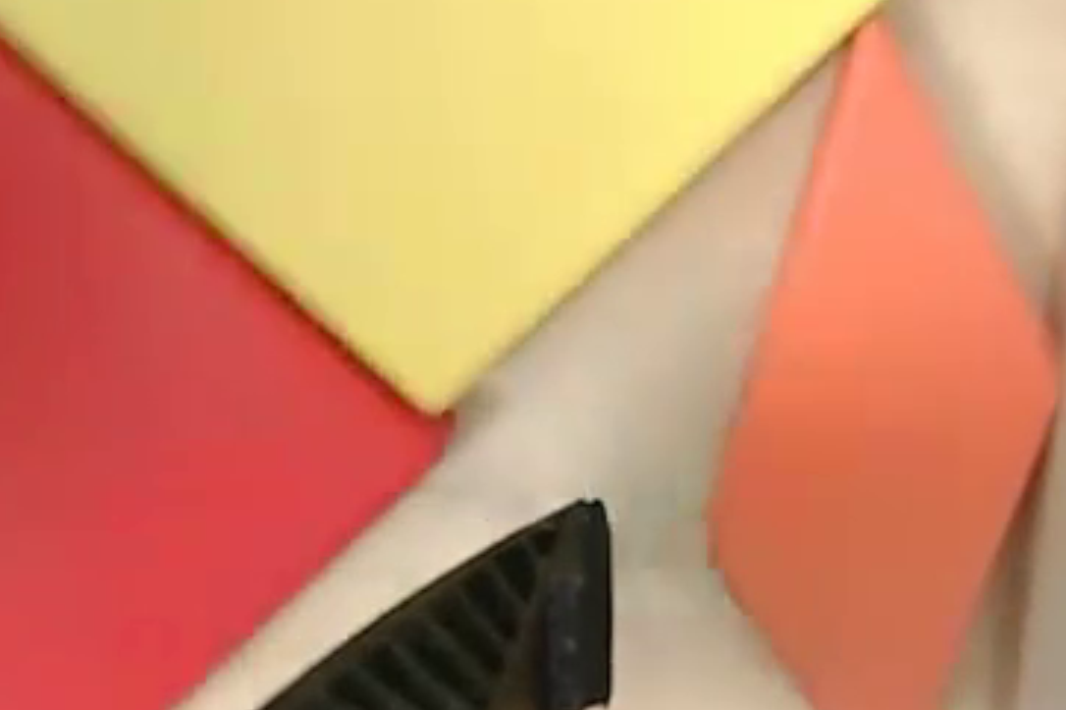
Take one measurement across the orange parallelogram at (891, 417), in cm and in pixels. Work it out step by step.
True size ~ 2.8 cm
Edge pixels: (745, 374), (1041, 461)
Apparent size = sqrt((1041 - 745)**2 + (461 - 374)**2) = 309 px
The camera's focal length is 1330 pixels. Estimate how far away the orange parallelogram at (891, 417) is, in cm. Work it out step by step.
Depth = focal length * true size / apparent size = 1330 * 2.8 / 309 = 12.1 cm
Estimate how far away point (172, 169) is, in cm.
11.6
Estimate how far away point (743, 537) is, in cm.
12.7
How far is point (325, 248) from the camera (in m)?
0.118
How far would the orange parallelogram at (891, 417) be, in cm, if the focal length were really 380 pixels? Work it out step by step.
Depth = focal length * true size / apparent size = 380 * 2.8 / 309 = 3.4 cm
